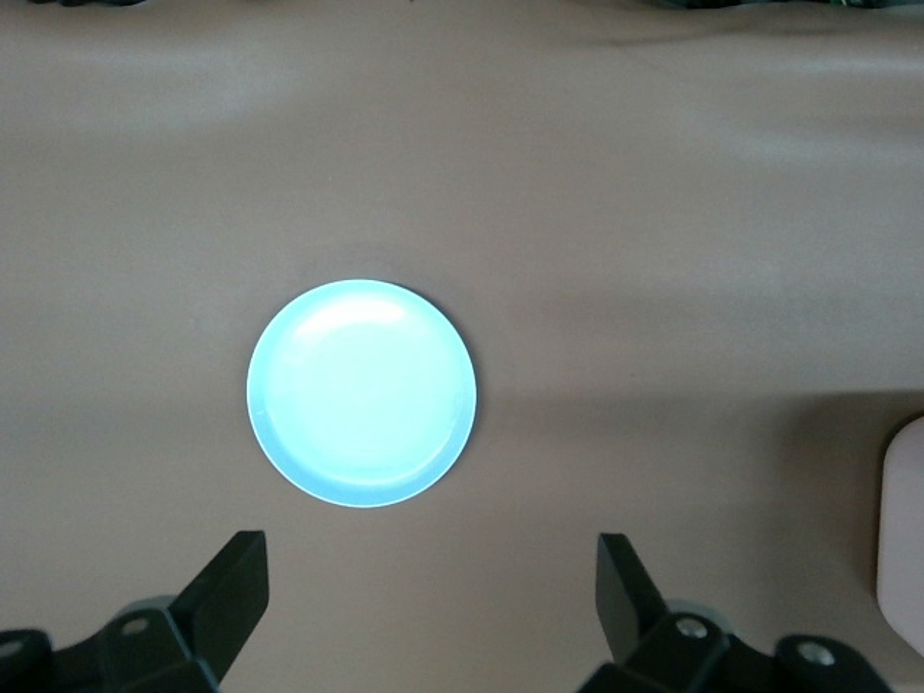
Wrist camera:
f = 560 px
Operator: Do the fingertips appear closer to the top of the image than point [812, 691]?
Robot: yes
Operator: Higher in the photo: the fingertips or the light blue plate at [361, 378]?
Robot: the light blue plate at [361, 378]
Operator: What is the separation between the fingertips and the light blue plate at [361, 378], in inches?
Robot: 12.0
